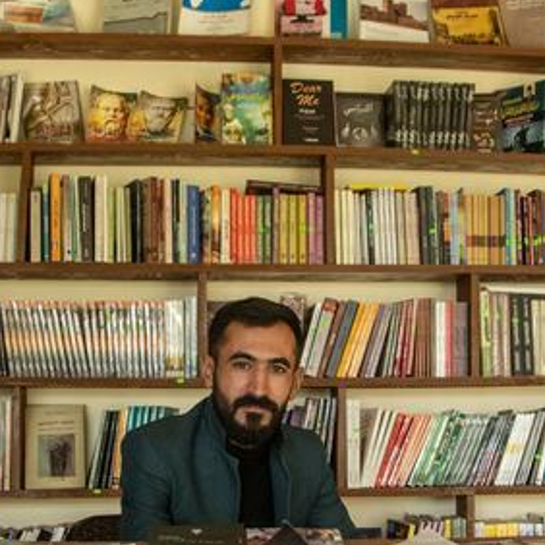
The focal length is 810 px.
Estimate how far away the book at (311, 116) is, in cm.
283.6
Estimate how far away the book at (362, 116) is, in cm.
290.4
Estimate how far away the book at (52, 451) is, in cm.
276.4
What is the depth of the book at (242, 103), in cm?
284.2
